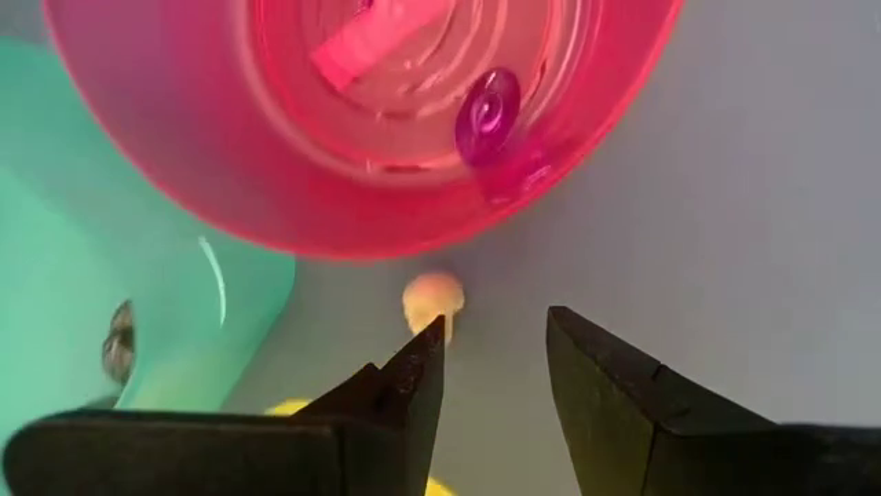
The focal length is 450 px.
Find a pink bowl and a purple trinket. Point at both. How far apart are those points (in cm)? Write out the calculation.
Pink bowl: at (357, 124), depth ≈ 12.2 cm
Purple trinket: at (490, 112), depth ≈ 11.6 cm
Offset across the image ≈ 3.6 cm
Depth offset = 12.2 − 11.6 = 0.6 cm
Total distance = √(offset across the image² + depth offset²) = √(3.6² + 0.6²) = 3.6 cm
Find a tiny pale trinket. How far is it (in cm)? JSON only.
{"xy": [434, 292], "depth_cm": 12.5}
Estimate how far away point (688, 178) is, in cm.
11.3
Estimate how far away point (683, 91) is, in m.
0.110
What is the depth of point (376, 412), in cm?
5.8
